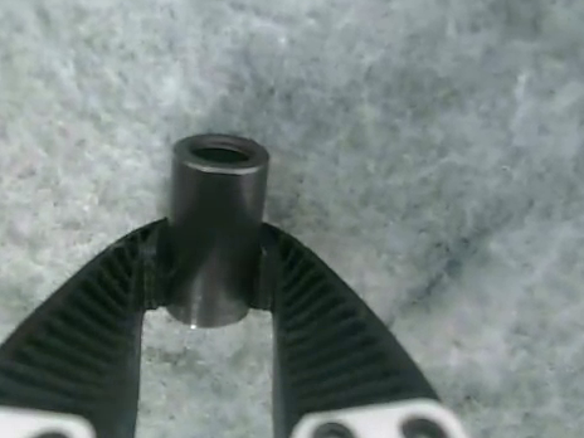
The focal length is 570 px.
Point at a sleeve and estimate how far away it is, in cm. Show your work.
Pixel: (218, 185)
Edges: (212, 328), (221, 133)
Apparent size = √((221 - 212)² + (328 - 133)²) = 195 px
Real size ≈ 3.7 cm
Depth = focal length × real size / apparent size = 570 × 3.7 / 195 = 10.8 cm
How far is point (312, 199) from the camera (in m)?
0.121
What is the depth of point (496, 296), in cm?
12.7
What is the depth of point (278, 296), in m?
0.101
